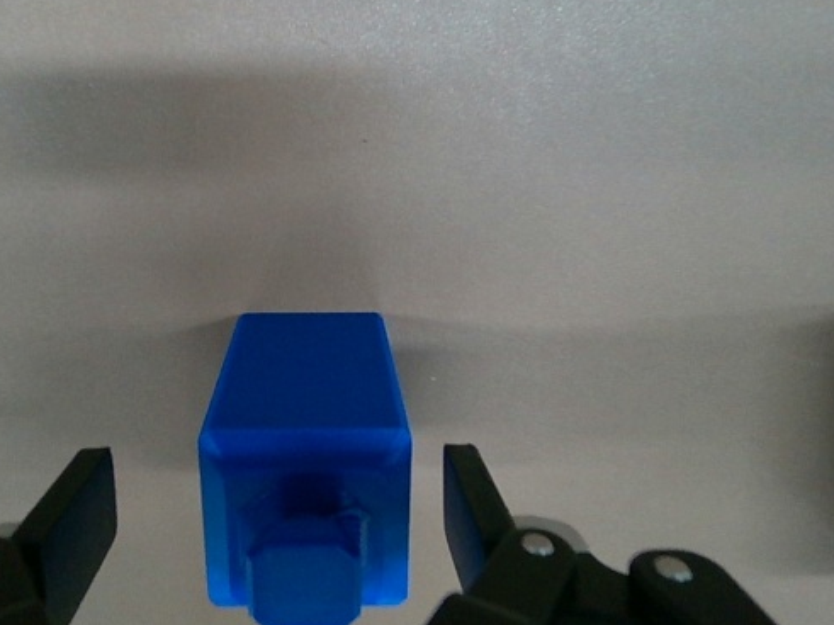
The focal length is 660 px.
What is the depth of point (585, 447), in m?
0.21
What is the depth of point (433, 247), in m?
0.20
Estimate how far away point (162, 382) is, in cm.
21.1
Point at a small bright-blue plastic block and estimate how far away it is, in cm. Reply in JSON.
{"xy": [304, 488], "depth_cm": 14.0}
